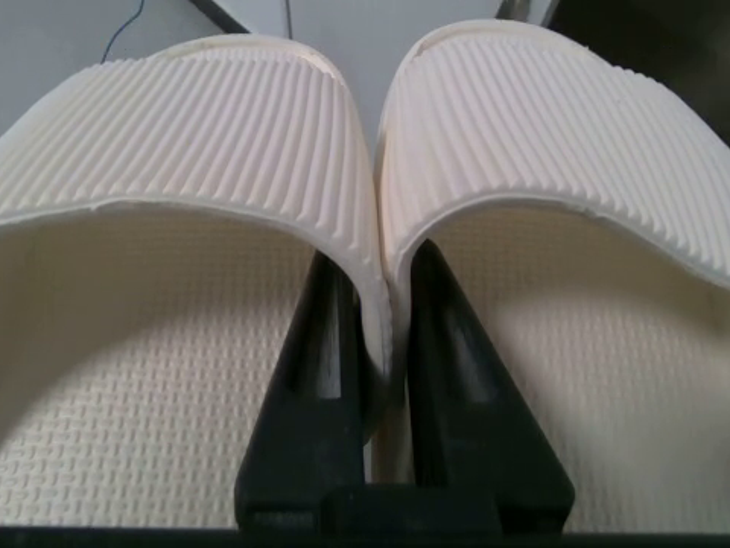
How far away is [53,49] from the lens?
130.7 cm

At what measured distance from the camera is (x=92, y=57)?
1278 mm

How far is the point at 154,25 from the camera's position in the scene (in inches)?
52.16

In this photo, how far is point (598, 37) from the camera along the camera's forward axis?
0.531 metres

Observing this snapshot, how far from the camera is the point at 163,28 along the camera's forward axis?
131.9cm

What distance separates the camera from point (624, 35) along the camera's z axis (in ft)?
1.738
